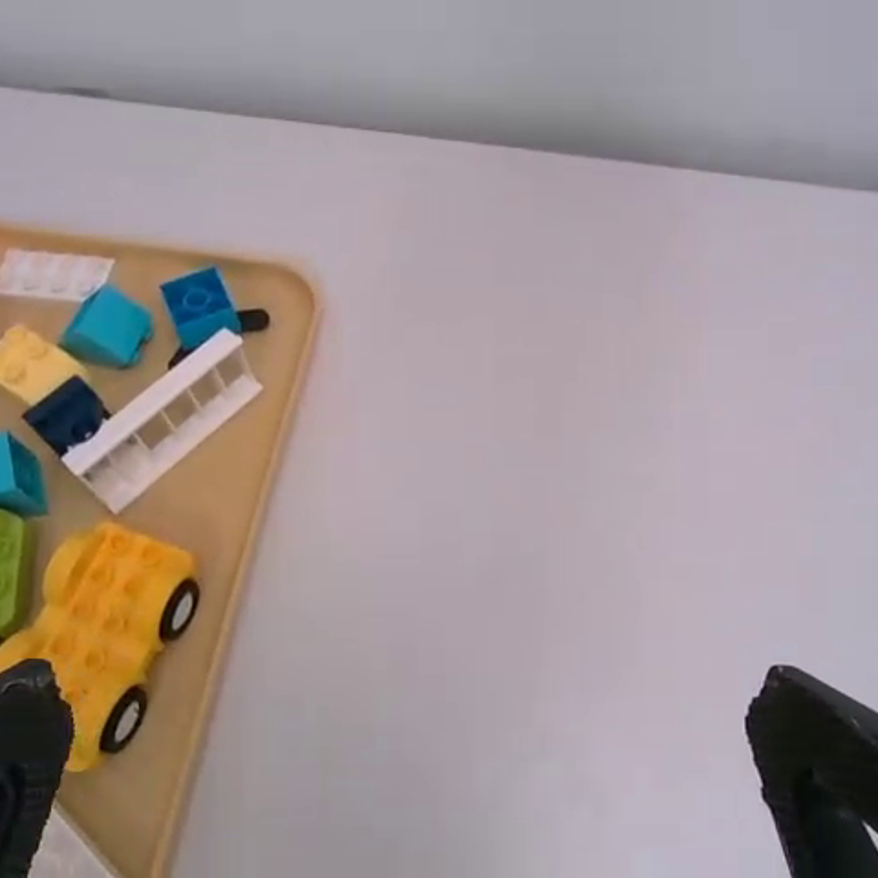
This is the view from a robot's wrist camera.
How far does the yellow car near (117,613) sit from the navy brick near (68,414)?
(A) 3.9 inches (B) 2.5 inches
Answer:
A
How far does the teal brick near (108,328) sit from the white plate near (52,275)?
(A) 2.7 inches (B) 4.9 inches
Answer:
A
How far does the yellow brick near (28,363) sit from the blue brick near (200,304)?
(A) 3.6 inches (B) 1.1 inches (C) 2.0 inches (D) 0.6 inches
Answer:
A
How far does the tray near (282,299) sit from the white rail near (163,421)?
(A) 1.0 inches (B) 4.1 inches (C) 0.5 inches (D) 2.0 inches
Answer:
B
